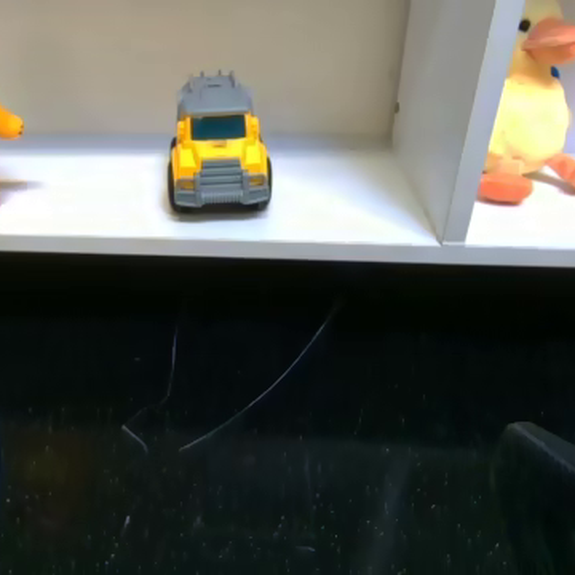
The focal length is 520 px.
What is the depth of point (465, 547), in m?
0.23
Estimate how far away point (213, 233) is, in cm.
30.5
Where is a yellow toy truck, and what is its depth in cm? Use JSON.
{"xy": [219, 144], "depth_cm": 30.2}
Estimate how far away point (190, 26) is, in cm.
41.8
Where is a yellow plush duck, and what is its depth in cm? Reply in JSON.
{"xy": [535, 104], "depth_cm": 32.4}
